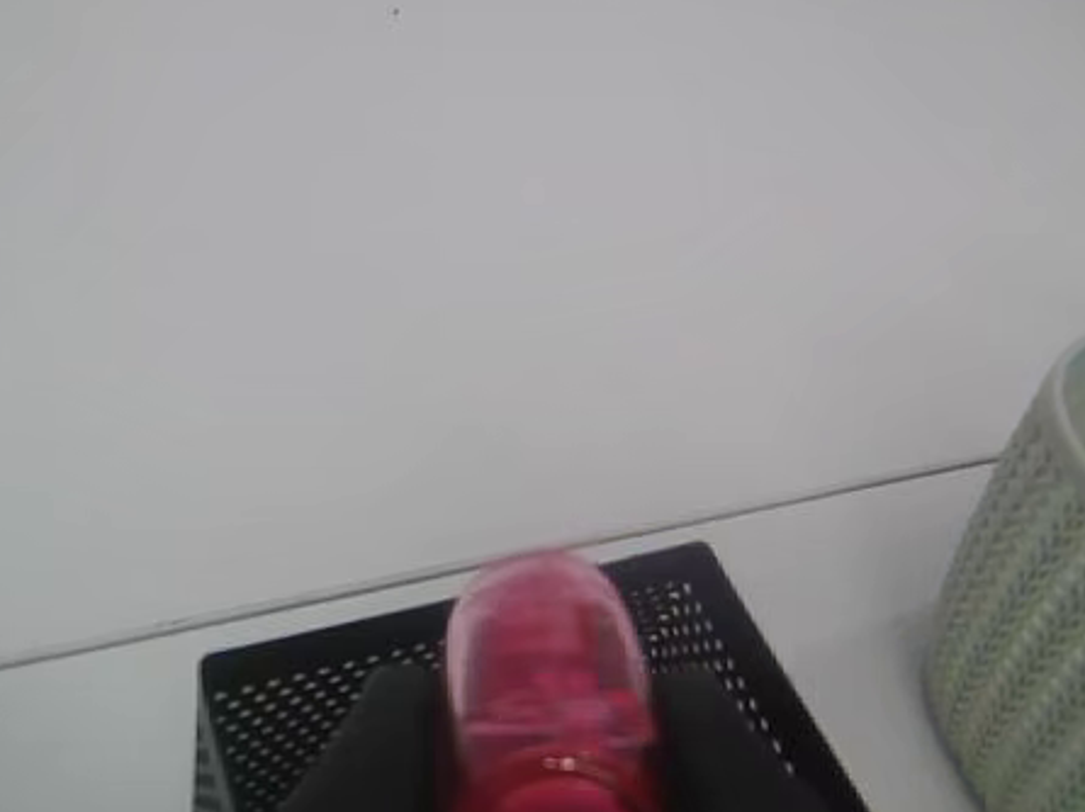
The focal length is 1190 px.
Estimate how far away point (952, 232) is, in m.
0.450
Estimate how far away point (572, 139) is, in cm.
43.9
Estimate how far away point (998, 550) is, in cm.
25.3
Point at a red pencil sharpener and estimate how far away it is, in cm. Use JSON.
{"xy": [551, 808], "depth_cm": 9.2}
